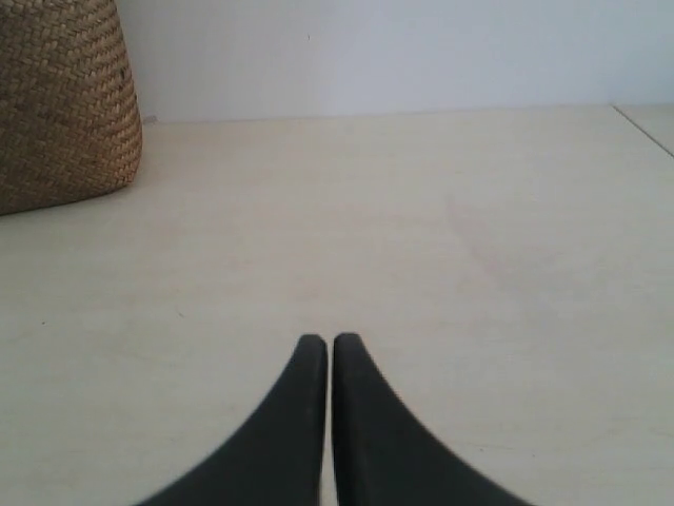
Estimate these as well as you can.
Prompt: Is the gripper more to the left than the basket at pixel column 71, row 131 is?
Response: nope

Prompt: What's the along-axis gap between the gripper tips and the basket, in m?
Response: About 0.363 meters.

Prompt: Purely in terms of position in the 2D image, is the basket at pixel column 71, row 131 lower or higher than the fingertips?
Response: Higher.

